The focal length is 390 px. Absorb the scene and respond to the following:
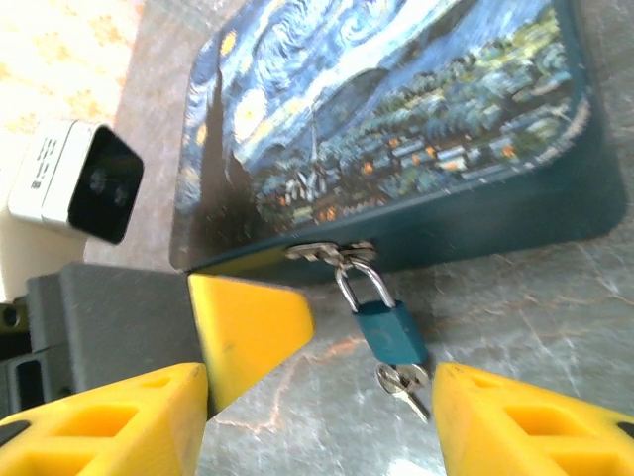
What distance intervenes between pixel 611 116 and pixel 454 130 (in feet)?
0.276

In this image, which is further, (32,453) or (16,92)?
(16,92)

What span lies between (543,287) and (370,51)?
10.1 cm

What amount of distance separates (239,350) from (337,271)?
0.182 ft

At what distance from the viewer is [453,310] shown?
0.160 metres

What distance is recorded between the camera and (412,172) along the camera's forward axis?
98 mm

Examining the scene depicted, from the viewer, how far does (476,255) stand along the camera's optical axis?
15.3cm

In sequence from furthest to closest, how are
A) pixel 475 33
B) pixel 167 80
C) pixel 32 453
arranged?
pixel 167 80 > pixel 475 33 > pixel 32 453

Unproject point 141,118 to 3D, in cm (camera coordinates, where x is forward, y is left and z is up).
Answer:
(51.1, 23.9, 15.4)

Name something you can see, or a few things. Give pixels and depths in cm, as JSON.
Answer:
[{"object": "metal hasp", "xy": [332, 250], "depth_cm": 12.9}, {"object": "padlock", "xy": [390, 332], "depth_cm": 15.0}, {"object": "silver key", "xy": [401, 382], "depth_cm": 16.8}, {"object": "flat rectangular box", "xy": [396, 129], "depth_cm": 10.5}]

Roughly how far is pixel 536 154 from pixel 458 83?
28 millimetres

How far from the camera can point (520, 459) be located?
0.055m

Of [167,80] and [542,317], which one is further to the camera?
[167,80]

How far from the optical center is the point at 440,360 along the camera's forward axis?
0.522 feet

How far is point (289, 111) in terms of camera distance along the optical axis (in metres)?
0.142

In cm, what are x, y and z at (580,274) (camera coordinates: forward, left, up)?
(13.1, -8.9, -1.4)

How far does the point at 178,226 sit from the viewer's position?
0.186 metres

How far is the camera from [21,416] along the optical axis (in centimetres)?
6.7
